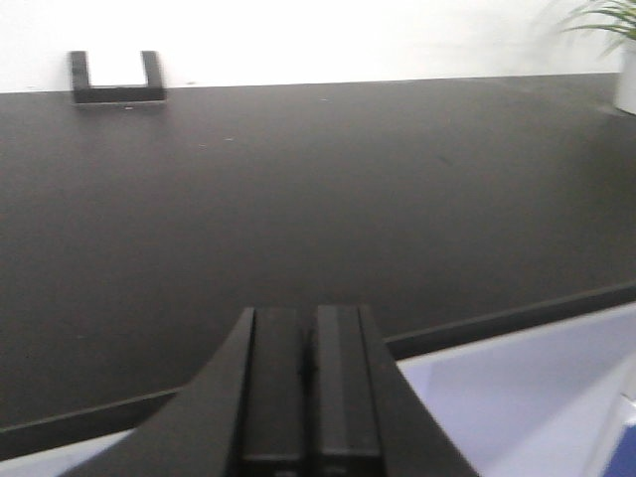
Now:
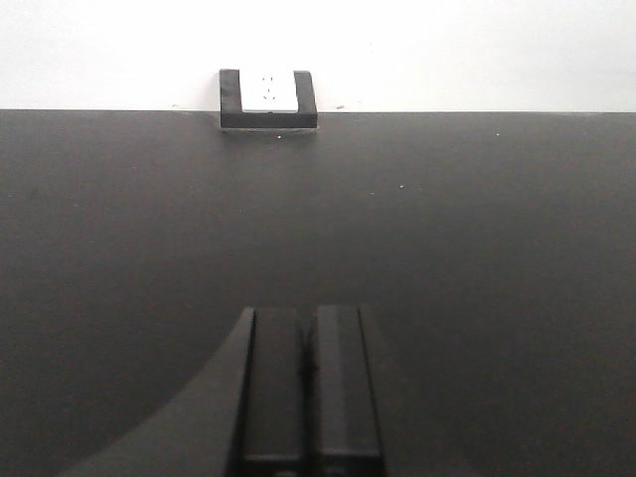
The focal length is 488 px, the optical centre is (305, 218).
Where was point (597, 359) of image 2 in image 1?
[339, 231]
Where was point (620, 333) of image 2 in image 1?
[362, 216]
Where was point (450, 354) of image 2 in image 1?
[232, 238]
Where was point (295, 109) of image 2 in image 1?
[143, 84]
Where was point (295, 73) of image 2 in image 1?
[142, 52]
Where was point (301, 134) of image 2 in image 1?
[152, 106]
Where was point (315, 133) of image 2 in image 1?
[165, 105]
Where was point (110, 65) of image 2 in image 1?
out of view
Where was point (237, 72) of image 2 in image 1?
[84, 52]
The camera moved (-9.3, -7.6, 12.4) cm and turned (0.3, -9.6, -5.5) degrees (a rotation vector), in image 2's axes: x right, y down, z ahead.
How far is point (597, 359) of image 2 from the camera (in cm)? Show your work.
Match in image 1: (339, 231)
Lens distortion: small
Without the rotation = (339, 231) rotated by (-0.3, 9.6, 5.5) degrees = (421, 241)
Disparity in x = 421 - 597 = -176 px
Pixels from centre = 421 - 305 = 116 px
Depth = (focal length * move right - pixels from centre * move ahead) / disparity = (488 * (-9.3) - 116 * 12.4) / (-176) = (-4538.4 - 1438.4) / (-176) = -5976.8 / (-176) = 34.0 cm
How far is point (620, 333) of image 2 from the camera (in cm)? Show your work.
Match in image 1: (362, 216)
Lens distortion: small
Without the rotation = (362, 216) rotated by (-0.3, 9.6, 5.5) degrees = (447, 228)
Disparity in x = 447 - 620 = -173 px
Pixels from centre = 447 - 305 = 142 px
Depth = (focal length * move right - pixels from centre * move ahead) / disparity = (488 * (-9.3) - 142 * 12.4) / (-173) = (-4538.4 - 1760.8) / (-173) = -6299.2 / (-173) = 36.4 cm
